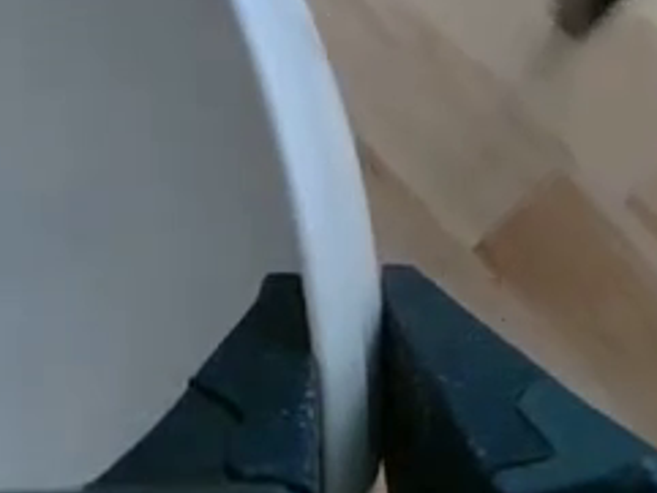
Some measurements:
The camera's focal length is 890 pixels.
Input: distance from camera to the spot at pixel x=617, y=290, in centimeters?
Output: Around 28.7 centimeters.
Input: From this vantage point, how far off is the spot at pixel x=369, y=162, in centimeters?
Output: 29.7 centimeters or so.
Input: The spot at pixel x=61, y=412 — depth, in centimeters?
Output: It's about 15.5 centimeters away.
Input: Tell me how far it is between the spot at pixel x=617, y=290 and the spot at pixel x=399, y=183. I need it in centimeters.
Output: Just about 7.6 centimeters.
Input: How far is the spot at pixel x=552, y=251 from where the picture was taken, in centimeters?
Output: Roughly 28.9 centimeters.
